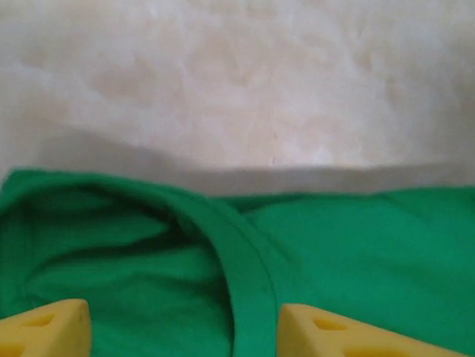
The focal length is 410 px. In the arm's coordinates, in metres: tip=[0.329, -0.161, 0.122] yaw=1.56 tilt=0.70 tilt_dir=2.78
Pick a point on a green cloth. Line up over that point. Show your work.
Green cloth: at (184, 275)
Going straight down, the gripper lands at: (127, 290)
Offset right in the image ≈ 0.026 m
Offset up in the image ≈ 0.005 m
Image right, in the arm's axes = (cos(yaw), sin(yaw)) = (cos(1.56), sin(1.56)) = (0.011, 1.000)
Image up, in the arm's axes = (-sin(yaw), cos(yaw)) = (-1.000, 0.011)
Move = offset right * image right + offset up * image up = 0.026 * (0.011, 1.000) + 0.005 * (-1.000, 0.011) = (-0.005, 0.026) m
Goal = tip + move = (0.329, -0.161) + (-0.005, 0.026) = (0.324, -0.135) m
Length of the move = sqrt((-0.005)^2 + 0.026^2) = 0.026 m
Lined up before the move (within 0.02 m)? 0.026 >= 0.02, so no
